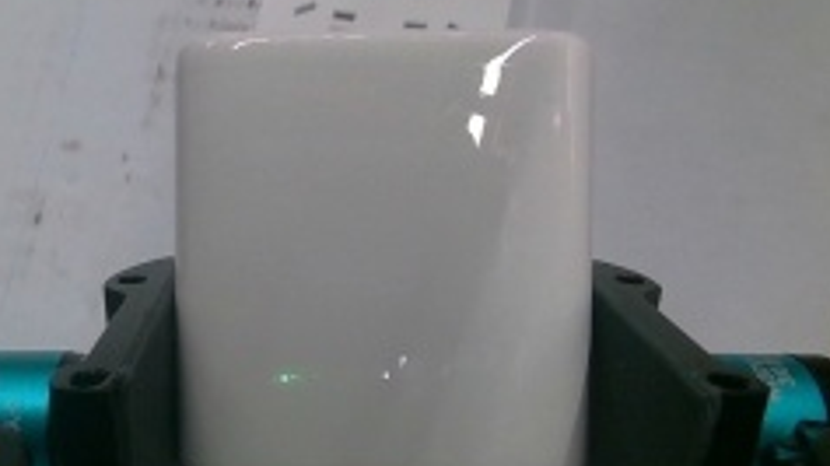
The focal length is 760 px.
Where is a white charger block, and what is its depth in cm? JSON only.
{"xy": [383, 285], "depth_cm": 8.8}
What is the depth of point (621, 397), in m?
0.09
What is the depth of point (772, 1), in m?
0.29
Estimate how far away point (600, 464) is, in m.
0.09
